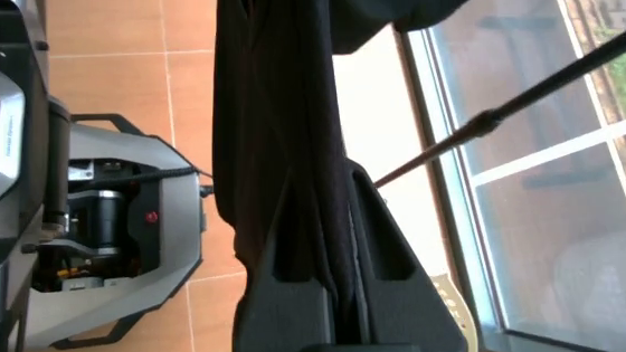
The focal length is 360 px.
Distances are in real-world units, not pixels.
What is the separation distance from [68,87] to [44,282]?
63.9 cm

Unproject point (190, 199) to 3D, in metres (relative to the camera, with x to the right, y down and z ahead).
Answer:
(-0.324, 0.063, 0.941)

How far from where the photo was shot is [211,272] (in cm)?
112.5

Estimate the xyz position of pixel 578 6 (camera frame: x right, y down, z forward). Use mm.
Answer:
(744, -476, 1037)

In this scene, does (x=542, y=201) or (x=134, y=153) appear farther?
(x=542, y=201)

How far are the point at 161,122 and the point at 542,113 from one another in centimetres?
120.5

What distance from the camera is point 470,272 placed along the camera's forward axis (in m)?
1.294

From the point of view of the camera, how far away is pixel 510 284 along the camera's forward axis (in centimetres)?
127.2

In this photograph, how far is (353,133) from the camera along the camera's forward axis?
1.401 m

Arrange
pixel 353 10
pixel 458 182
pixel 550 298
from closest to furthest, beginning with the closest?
pixel 353 10
pixel 550 298
pixel 458 182

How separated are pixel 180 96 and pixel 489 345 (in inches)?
51.36

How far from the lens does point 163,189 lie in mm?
920

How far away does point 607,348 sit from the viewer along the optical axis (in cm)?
97.0

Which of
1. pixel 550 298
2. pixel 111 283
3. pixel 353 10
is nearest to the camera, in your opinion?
pixel 353 10

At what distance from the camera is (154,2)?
4.283 feet

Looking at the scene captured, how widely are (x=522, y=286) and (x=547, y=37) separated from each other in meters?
0.792

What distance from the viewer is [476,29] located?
1343 mm

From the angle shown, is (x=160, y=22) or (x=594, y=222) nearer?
(x=594, y=222)

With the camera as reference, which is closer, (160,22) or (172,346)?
(172,346)

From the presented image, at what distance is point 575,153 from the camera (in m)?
1.020

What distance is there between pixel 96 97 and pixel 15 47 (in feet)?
2.969

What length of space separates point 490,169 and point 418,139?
290 mm

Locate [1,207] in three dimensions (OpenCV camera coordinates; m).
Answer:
(-0.299, 0.030, 0.328)
